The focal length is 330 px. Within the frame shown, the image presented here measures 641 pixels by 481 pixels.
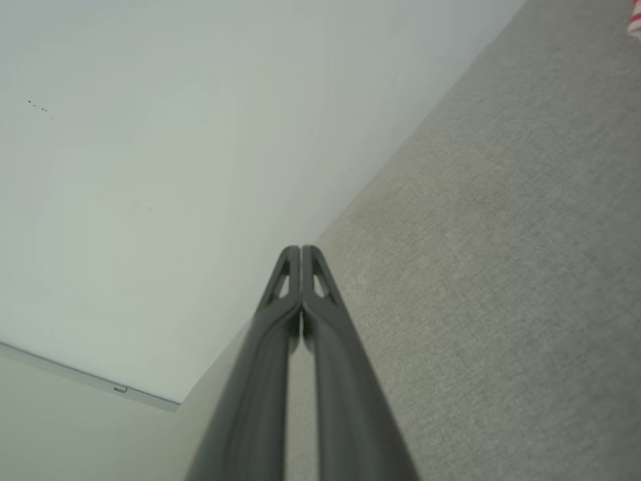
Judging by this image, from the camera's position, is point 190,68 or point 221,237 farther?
point 221,237

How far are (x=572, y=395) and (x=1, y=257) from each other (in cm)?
98.4

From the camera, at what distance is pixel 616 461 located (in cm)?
12.5

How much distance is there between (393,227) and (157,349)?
2.690ft

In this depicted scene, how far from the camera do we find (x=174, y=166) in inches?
23.80

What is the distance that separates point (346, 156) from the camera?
0.62 metres

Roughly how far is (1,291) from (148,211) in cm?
46.5

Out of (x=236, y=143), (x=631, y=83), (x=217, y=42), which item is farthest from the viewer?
(x=236, y=143)

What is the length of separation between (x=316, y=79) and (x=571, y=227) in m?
0.48

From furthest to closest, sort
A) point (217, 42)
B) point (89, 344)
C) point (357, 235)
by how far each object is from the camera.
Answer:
point (89, 344), point (217, 42), point (357, 235)

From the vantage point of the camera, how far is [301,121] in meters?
0.58

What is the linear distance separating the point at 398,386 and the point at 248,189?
0.51m

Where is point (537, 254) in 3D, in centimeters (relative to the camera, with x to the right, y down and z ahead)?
(12.0, 0.8, 18.8)

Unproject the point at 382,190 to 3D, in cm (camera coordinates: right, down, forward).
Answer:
(7.1, -5.8, 37.9)

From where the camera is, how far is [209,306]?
797 mm

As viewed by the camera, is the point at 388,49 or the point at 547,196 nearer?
the point at 547,196

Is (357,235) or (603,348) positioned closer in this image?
(603,348)

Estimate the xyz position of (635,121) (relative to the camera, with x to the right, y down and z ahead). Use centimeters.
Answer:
(16.9, -6.4, 17.9)

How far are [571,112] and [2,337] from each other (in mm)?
1218

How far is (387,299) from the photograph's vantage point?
0.27 metres

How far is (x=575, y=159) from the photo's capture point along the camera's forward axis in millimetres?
197

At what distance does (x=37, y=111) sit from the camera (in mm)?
529

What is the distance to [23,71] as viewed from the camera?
0.49 m
